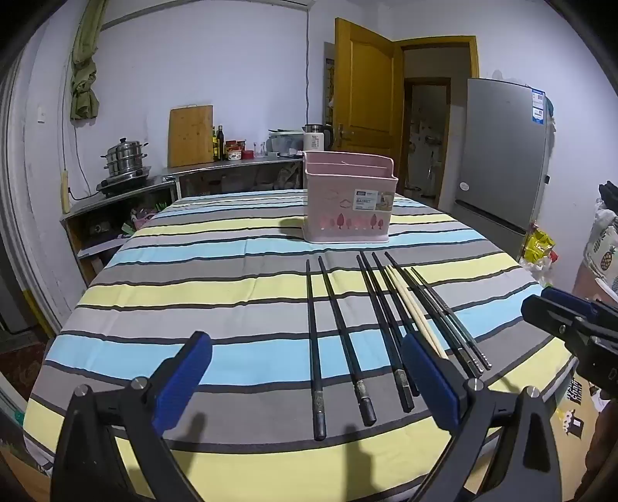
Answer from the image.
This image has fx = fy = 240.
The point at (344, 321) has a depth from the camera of 0.23 meters.
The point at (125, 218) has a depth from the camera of 1.09 meters.
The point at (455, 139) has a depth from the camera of 2.29 meters.
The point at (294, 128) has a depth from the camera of 1.73 meters.
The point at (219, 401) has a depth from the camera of 0.15 meters.
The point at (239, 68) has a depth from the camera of 1.27 meters.
